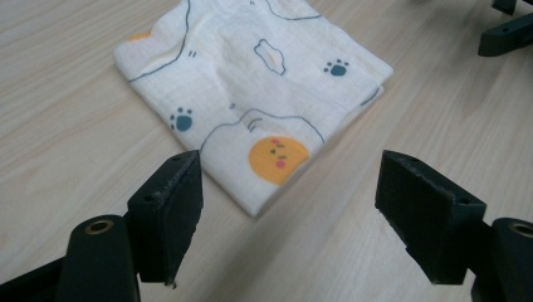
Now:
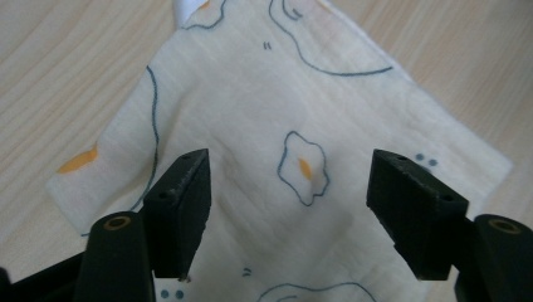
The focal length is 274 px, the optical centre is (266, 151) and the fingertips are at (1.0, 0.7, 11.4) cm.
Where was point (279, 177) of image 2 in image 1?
[255, 51]
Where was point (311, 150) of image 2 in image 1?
[275, 53]
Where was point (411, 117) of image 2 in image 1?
[333, 40]
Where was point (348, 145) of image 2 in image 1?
[298, 54]
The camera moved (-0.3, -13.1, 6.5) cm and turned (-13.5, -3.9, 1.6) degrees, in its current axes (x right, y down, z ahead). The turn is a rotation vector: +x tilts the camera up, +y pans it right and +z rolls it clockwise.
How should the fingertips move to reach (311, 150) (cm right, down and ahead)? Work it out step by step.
Match in image 1: (275, 53)
Lens distortion: small
With the camera's turn undone = (275, 53) rotated by (13.5, 3.9, -1.6) degrees = (292, -29)
Disparity in y = -29 − 150 = -179 px
Pixels from centre = -29 − 151 = -180 px
Depth = (focal length × move down − pixels from centre × move ahead) / disparity = (274 × (-13.1) − (-180) × 6.5) / (-179) = (-3589.4 − (-1170)) / (-179) = -2419.4 / (-179) = 13.5 cm
Right of the camera = (x − centre x) × depth / focal length = (311 − 266) × 13.5 / 274 = 2.2 cm
Down from the camera = (y − centre y) × depth / focal length = (150 − 151) × 13.5 / 274 = 0.0 cm
From the fingertips = (right, down, depth) − fingertips = (2.2, 0.0, 13.5) − (1.0, 0.7, 11.4) = (1.2, -0.7, 2.1) cm
Is that point where the fingertips would close? no
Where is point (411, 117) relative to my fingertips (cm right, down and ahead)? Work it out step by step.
Match in image 1: (333, 40)
Lens distortion: small
With the camera's turn undone = (333, 40) rotated by (13.5, 3.9, -1.6) degrees = (360, -51)
Disparity in y = -51 − 117 = -168 px
Pixels from centre = -51 − 151 = -202 px
Depth = (focal length × move down − pixels from centre × move ahead) / disparity = (274 × (-13.1) − (-202) × 6.5) / (-168) = (-3589.4 − (-1313)) / (-168) = -2276.4 / (-168) = 13.6 cm
Right of the camera = (x − centre x) × depth / focal length = (411 − 266) × 13.6 / 274 = 7.2 cm
Down from the camera = (y − centre y) × depth / focal length = (117 − 151) × 13.6 / 274 = -1.7 cm
From the fingertips = (right, down, depth) − fingertips = (7.2, -1.7, 13.6) − (1.0, 0.7, 11.4) = (6.2, -2.4, 2.2) cm
Is that point where the fingertips would close? no
